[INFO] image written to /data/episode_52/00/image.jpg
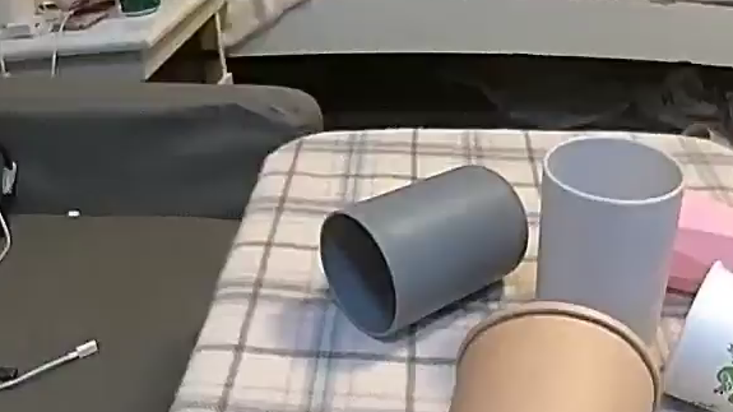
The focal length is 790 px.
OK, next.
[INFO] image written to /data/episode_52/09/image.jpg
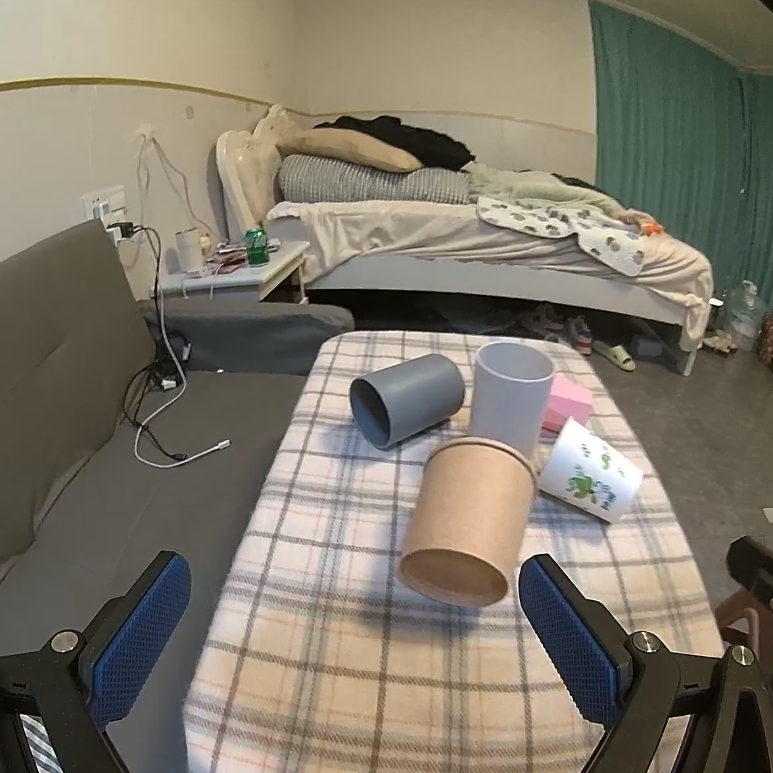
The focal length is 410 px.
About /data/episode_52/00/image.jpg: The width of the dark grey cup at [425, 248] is 7.3 cm.
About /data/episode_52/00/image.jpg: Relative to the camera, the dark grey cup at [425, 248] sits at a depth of 40.1 cm.
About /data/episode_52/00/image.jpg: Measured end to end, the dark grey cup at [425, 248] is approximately 11.8 cm.
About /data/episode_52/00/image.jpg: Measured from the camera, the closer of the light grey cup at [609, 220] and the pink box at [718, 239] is the light grey cup.
